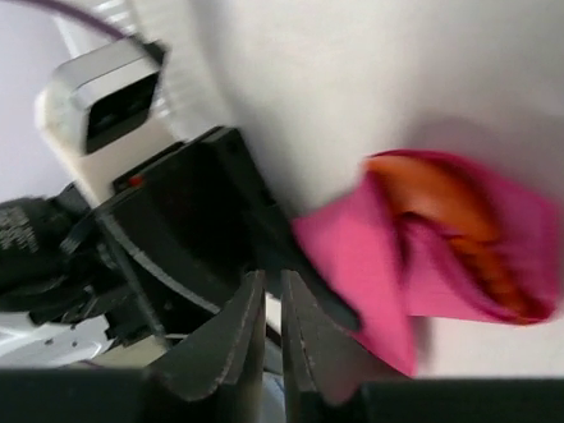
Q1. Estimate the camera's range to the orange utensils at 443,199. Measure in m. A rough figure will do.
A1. 0.15 m

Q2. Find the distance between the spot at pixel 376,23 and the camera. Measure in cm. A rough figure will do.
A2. 16 cm

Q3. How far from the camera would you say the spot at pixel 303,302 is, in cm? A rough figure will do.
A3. 11 cm

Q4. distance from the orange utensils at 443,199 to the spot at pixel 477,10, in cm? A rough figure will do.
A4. 5 cm

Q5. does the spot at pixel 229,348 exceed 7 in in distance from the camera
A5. no

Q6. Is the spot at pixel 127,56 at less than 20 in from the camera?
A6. yes

